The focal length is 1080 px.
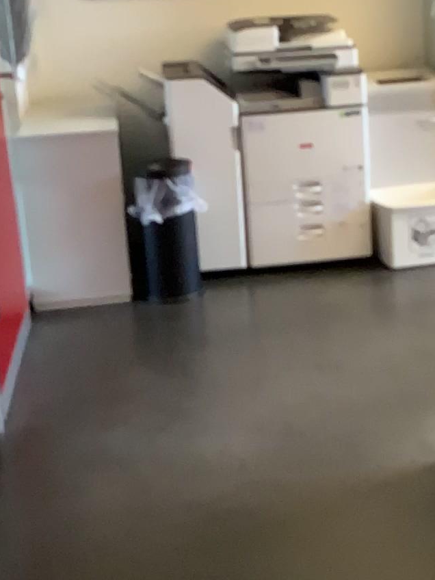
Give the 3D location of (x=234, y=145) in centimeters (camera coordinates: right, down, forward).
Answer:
(7, -65, 485)

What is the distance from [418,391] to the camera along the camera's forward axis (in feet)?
12.1

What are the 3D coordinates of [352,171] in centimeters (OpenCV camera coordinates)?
(62, -54, 491)

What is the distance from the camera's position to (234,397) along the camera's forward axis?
3.78m

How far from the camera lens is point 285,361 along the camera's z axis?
4018 millimetres

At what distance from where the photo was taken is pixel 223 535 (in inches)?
117

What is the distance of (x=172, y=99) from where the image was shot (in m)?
4.87

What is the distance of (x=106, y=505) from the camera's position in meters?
3.18

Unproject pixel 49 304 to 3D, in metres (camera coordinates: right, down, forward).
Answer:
(-0.72, 0.06, 4.79)

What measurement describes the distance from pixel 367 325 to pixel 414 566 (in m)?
1.64

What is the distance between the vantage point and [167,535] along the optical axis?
2999 millimetres

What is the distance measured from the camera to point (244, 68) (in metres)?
4.81

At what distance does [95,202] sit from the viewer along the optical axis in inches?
184
